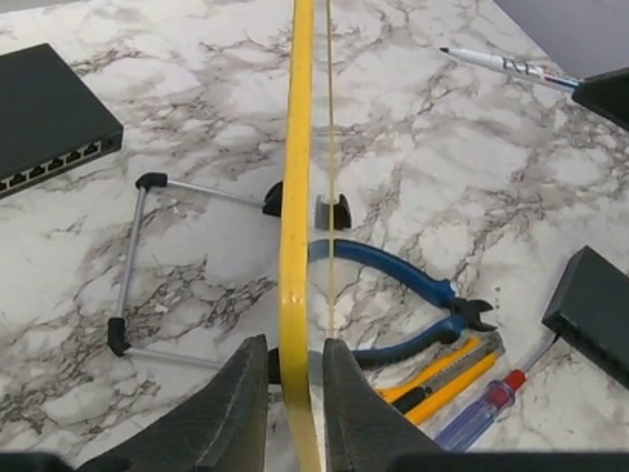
Query: If x were measured rightward from the left edge, which of the marker at pixel (542, 77) and the image centre would have the higher x, the centre or the object?
Result: The object.
Query: If a perception system reported the marker at pixel (542, 77)'s side relative to the gripper in the camera view with left and right swapped by a bug, which side would it report, right or left?
Result: Left.
Query: Scanning this photo from top to bottom, which of the blue-and-red screwdriver at pixel (474, 422) or the marker at pixel (542, 77) do you reach last?
Result: The blue-and-red screwdriver.
